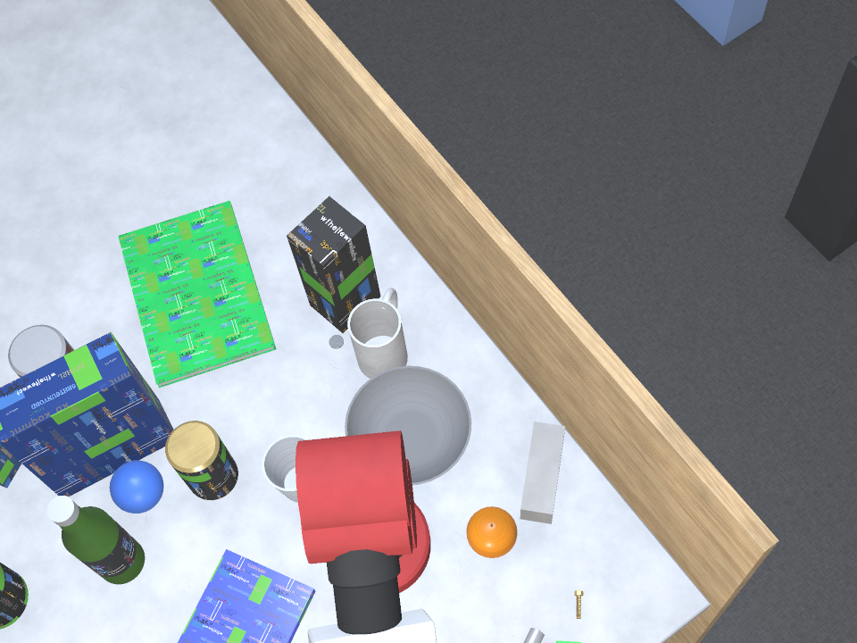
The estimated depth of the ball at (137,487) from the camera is 151 centimetres.
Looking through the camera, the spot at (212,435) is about 147 centimetres away.
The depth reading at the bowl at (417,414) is 159 centimetres.
